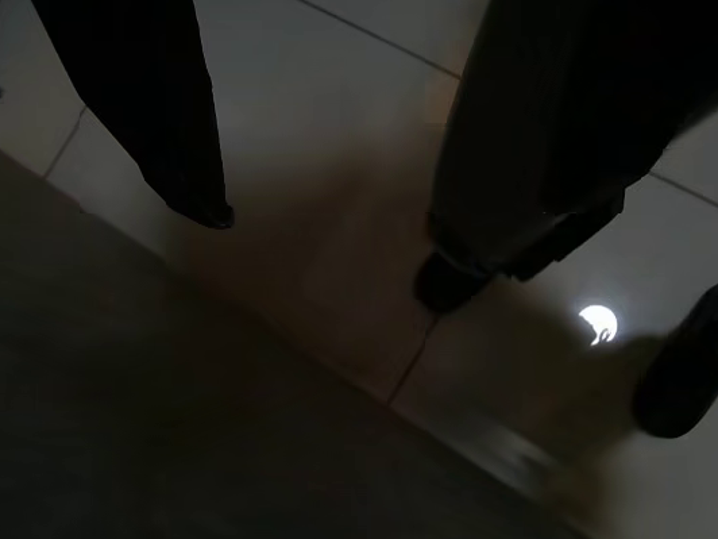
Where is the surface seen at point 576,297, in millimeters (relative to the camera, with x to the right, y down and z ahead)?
(252, 33, 626)

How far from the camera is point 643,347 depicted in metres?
0.610

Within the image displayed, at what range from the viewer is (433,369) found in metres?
0.635

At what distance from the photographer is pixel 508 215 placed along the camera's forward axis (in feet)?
0.551

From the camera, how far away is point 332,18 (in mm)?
726

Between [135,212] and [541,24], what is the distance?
736 millimetres

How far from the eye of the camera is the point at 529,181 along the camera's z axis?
114mm

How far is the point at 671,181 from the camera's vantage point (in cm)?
63.9

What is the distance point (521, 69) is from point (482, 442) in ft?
1.838

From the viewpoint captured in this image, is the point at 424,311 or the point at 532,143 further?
the point at 424,311

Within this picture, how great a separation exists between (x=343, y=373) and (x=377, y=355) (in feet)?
0.153

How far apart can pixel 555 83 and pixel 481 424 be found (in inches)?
23.04

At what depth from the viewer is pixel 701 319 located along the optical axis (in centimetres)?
57.5

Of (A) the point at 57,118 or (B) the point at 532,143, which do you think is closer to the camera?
(B) the point at 532,143

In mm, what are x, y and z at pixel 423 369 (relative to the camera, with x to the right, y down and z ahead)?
(76, 119, 637)

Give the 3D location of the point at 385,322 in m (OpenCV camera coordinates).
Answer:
(0.031, 0.064, 0.650)

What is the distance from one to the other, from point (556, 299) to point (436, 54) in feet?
1.133

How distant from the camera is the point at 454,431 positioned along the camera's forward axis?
24.53 inches

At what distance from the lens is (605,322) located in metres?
0.618

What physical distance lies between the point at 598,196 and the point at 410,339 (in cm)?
55.9

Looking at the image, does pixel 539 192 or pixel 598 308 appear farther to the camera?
pixel 598 308
